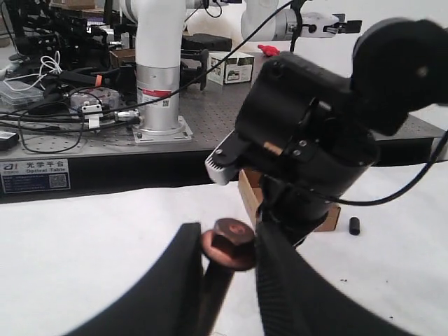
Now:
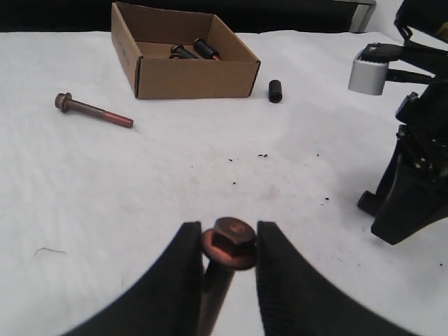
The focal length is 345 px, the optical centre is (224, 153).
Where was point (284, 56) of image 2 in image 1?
[364, 192]
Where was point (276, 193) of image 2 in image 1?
hidden
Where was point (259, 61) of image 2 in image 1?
[339, 207]
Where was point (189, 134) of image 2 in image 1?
hidden
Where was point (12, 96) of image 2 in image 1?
hidden
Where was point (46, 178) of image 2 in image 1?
hidden
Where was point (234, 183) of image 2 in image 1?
hidden
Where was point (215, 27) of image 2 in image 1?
hidden
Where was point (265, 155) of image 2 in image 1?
[346, 280]
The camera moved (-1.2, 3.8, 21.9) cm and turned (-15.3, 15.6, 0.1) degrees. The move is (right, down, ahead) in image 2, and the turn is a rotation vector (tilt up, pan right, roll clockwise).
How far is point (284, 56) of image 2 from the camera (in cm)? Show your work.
Match in image 1: (364, 192)
Lens distortion: small
With the camera's turn undone = (364, 192) rotated by (15.3, -15.6, -0.1) degrees = (263, 99)
Shift in y = 99 - 56 = 43 px
Pixels from centre = 99 - 153 = -54 px
Depth = (focal length × move down - pixels from centre × move ahead) / shift = (345 × 3.8 - (-54) × 21.9) / 43 = (1311 - (-1182.6)) / 43 = 2493.6 / 43 = 58.0 cm
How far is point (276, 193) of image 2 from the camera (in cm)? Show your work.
Match in image 1: hidden, so can't triangulate
Estimated depth ≈ 32.2 cm
